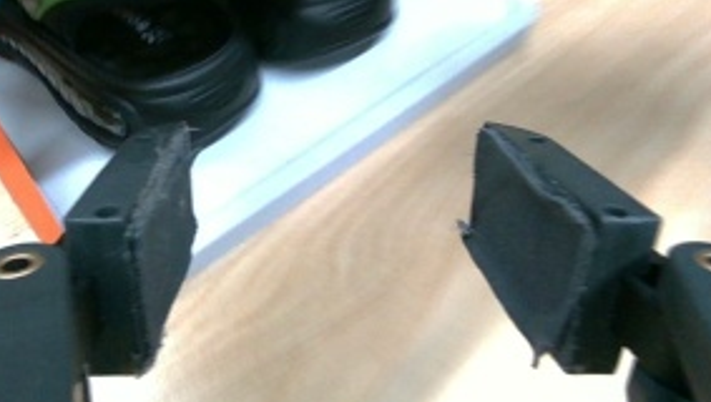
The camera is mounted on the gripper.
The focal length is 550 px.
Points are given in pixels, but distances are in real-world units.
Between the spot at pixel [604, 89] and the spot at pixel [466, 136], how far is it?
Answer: Approx. 7.7cm.
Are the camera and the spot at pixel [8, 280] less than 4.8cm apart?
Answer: No.
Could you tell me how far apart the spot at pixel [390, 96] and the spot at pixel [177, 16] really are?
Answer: Approx. 9.0cm.
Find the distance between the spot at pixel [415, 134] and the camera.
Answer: Approx. 23.1cm.
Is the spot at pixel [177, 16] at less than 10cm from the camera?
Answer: No.
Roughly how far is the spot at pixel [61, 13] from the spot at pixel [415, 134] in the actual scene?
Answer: Approx. 14.1cm.
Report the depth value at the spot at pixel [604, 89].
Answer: Approx. 26.1cm.
